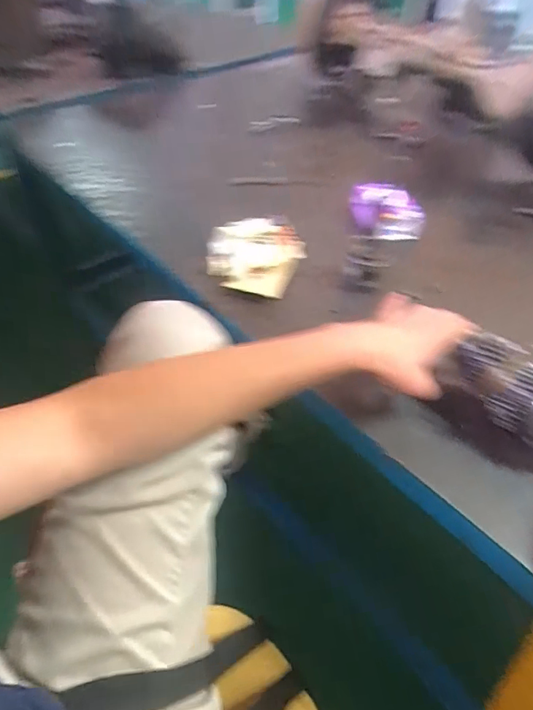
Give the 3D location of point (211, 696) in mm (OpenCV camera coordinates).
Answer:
(-56, 346, 421)

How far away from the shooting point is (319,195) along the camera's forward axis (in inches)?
35.63

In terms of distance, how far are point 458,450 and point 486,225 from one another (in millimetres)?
546

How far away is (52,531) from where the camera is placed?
38.6 centimetres

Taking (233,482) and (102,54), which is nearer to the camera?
(233,482)

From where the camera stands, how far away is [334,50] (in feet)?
3.979

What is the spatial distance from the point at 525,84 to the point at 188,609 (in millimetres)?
1095

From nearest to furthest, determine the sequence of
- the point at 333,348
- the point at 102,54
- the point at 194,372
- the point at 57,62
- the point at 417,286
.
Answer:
the point at 194,372, the point at 333,348, the point at 417,286, the point at 102,54, the point at 57,62

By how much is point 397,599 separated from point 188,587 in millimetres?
468

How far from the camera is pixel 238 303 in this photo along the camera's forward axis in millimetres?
591

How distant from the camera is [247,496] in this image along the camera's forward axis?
32.08 inches

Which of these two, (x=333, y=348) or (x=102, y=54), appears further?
(x=102, y=54)

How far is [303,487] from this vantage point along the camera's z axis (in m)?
0.786

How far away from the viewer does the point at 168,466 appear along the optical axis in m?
0.388

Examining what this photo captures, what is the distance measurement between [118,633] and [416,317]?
41.5 cm

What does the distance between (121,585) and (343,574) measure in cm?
49.8

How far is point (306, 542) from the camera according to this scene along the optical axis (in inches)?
30.72

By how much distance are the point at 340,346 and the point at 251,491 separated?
19.82 inches

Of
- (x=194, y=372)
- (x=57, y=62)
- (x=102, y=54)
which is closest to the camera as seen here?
(x=194, y=372)

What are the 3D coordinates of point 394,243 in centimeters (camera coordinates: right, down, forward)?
(20.6, -17.9, 70.2)

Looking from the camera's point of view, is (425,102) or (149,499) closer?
(149,499)

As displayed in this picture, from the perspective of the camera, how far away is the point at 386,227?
69.5cm

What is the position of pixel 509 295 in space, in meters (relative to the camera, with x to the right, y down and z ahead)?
(0.356, -0.087, 0.632)
